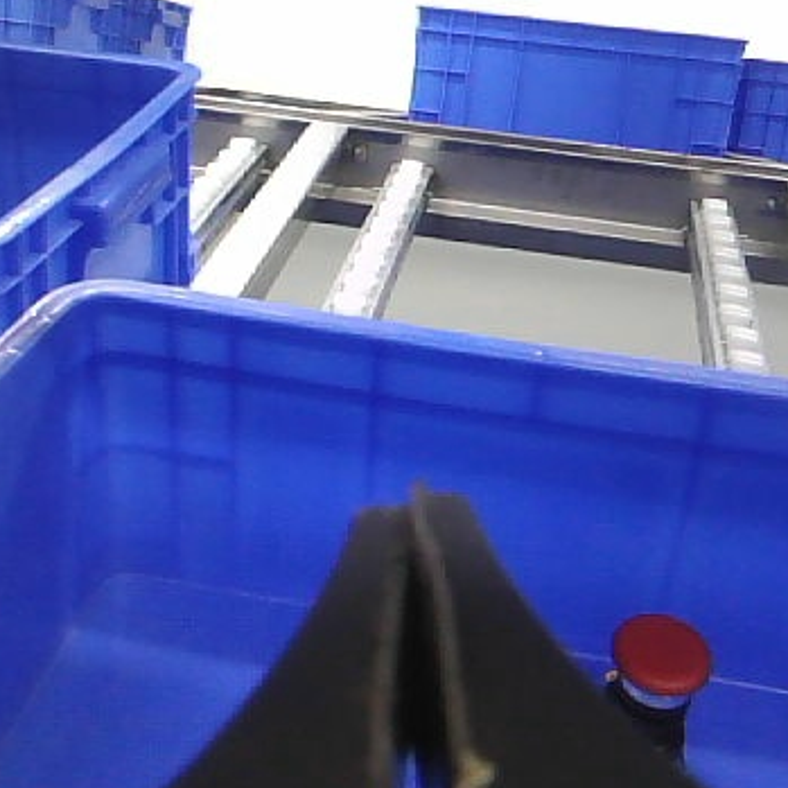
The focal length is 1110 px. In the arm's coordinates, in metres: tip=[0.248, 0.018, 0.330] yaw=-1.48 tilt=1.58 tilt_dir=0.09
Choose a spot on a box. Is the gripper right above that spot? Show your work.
Box: pixel (576, 364)
Going straight down, the gripper lands: below the image
Offset right in the image ≈ 0.083 m
Offset up in the image ≈ 0.325 m
Image right, in the arm's axes = (cos(yaw), sin(yaw)) = (cos(-1.48), sin(-1.48)) = (0.091, -0.996)
Image up, in the arm's axes = (-sin(yaw), cos(yaw)) = (0.996, 0.091)
Move = offset right × image right + offset up × image up = 0.083 × (0.091, -0.996) + 0.325 × (0.996, 0.091) = (0.331, -0.053) m
Target = tip + move = (0.248, 0.018) + (0.331, -0.053) = (0.579, -0.035) m
Length of the move = √(0.331² + (-0.053)²) = 0.335 m
Lined up (within 0.02 m)? 0.335 ≥ 0.02, so no
